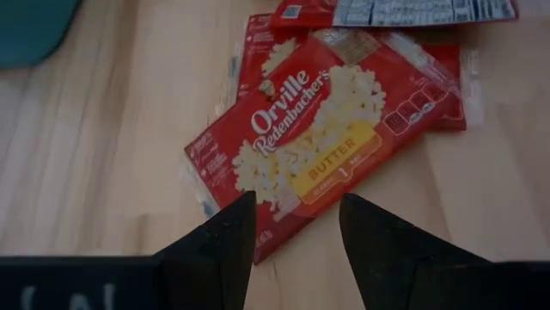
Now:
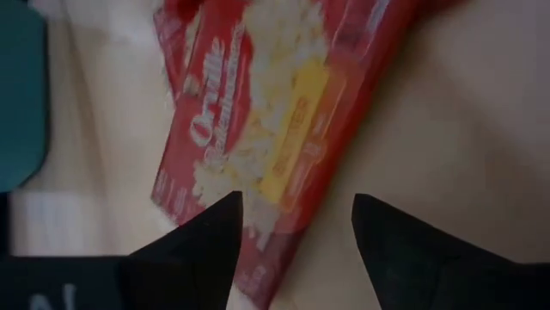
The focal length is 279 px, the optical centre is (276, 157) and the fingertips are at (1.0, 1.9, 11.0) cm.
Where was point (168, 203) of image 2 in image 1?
[202, 160]
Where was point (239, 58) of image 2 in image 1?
[316, 93]
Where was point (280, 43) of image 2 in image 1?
[350, 100]
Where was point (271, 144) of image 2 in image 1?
[314, 157]
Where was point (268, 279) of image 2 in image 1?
[272, 242]
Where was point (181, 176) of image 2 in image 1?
[226, 145]
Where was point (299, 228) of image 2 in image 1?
[310, 217]
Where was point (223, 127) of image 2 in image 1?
[280, 129]
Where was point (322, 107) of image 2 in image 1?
[361, 151]
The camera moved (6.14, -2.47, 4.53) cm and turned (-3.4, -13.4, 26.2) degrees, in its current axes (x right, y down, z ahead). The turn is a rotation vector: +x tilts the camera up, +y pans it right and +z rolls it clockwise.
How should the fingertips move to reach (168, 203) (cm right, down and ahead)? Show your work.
Match in image 1: (202, 160)
Lens distortion: small
Without the rotation = (202, 160) rotated by (3.4, 13.4, -26.2) degrees = (272, 161)
Parallax in x = 272 - 168 = 104 px
Pixels from centre = 272 - 276 = -4 px
Depth = (focal length · move right - pixels from centre · move ahead) / parallax = (279 · 6.14 - (-4) · 4.53) / 104 = (1713.06 - (-18.12)) / 104 = 1731.18 / 104 = 16.6 cm
Right of the camera = (x - centre x) · depth / focal length = (168 - 276) · 16.6 / 279 = -6.4 cm
Down from the camera = (y - centre y) · depth / focal length = (203 - 157) · 16.6 / 279 = 2.7 cm
Offset = (right, down, depth) - fingertips = (-6.4, 2.7, 16.6) - (1.0, 1.9, 11.0) = (-7.4, 0.8, 5.6) cm
Between the fingers? no
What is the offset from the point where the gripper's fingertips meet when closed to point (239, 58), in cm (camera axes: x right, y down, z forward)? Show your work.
Match in image 1: (316, 93)
Lens distortion: small
Without the rotation = (316, 93) rotated by (3.4, 13.4, -26.2) degrees = (346, 45)
Parallax in x = 346 - 239 = 107 px
Pixels from centre = 346 - 276 = 70 px
Depth = (focal length · move right - pixels from centre · move ahead) / parallax = (279 · 6.14 - 70 · 4.53) / 107 = (1713.06 - 317.1) / 107 = 1395.96 / 107 = 13.0 cm
Right of the camera = (x - centre x) · depth / focal length = (239 - 276) · 13.0 / 279 = -1.7 cm
Down from the camera = (y - centre y) · depth / focal length = (58 - 157) · 13.0 / 279 = -4.6 cm
Offset = (right, down, depth) - fingertips = (-1.7, -4.6, 13.0) - (1.0, 1.9, 11.0) = (-2.7, -6.5, 2.0) cm
Between the fingers? no
